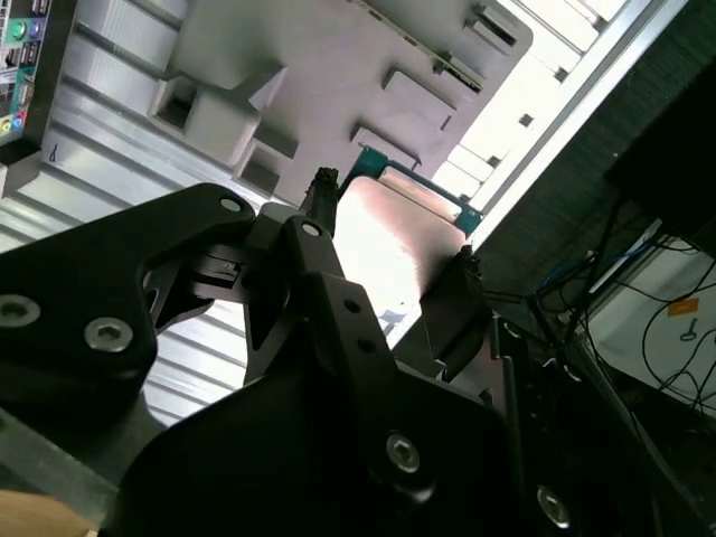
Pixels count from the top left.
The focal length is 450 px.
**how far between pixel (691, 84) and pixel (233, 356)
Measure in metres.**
1.305 m

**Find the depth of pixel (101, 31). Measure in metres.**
0.318 m

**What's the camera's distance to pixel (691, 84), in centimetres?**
112.0 cm

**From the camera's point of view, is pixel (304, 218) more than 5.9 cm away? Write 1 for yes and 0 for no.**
1

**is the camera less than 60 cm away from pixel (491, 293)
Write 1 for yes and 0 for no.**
0

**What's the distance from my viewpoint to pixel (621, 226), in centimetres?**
131.5 cm

